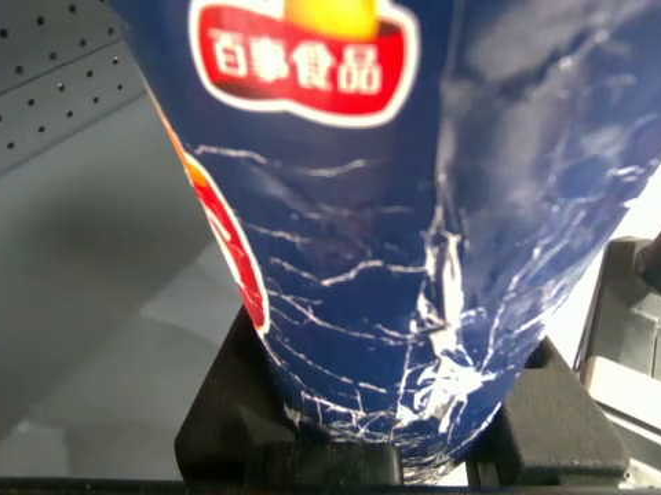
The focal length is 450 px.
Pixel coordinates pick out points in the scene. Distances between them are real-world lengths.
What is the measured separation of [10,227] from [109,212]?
0.061 m

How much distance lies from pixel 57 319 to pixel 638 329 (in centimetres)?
53.4

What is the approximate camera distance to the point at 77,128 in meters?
0.361

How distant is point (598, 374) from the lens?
0.431 metres

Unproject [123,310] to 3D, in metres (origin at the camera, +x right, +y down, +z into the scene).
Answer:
(-0.128, 0.039, 0.279)

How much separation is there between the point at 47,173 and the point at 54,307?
115mm

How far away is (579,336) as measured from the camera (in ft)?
1.597

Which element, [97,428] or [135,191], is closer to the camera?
[97,428]

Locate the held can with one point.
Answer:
[449,235]

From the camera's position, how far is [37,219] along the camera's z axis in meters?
0.307

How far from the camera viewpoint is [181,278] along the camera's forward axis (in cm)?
30.1

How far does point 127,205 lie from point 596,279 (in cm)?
50.4

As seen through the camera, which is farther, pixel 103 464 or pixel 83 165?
pixel 83 165

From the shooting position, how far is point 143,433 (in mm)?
234

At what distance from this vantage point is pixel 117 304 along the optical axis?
0.281 meters

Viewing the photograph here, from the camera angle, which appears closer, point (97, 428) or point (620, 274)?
point (97, 428)

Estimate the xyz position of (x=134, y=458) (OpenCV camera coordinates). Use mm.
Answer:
(-99, 107, 226)

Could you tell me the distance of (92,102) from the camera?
364mm
